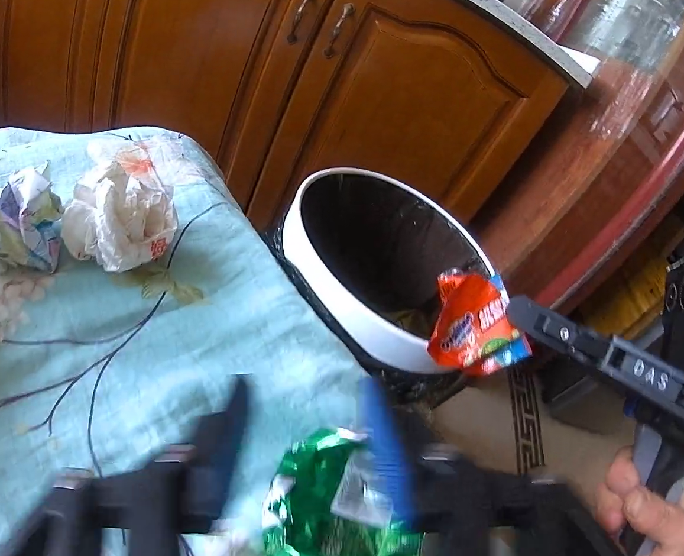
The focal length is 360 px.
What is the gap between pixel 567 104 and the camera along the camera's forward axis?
2.046ft

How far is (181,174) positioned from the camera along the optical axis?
27.4 centimetres

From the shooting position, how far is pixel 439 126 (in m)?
0.643

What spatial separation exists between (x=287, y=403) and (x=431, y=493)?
0.132 meters

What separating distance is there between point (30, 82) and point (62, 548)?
1.102 m

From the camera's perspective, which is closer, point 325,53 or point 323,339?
point 323,339

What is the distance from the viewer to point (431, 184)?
0.729 m

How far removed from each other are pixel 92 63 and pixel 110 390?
0.826 meters

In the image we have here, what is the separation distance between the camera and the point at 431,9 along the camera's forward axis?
49.4 centimetres

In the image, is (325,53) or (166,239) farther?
(325,53)

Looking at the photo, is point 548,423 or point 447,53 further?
point 548,423

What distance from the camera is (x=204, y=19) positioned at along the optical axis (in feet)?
1.770

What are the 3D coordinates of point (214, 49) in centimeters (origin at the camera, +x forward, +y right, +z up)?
(58.3, -23.1, 43.8)

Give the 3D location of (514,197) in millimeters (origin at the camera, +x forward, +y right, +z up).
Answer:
(750, 384, 177)

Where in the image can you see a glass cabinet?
[657, 34]

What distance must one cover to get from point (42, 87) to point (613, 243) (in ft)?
4.074

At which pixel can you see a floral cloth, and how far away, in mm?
(65,359), 148 mm

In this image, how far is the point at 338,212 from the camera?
0.352 metres

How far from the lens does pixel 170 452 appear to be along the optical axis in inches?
2.88
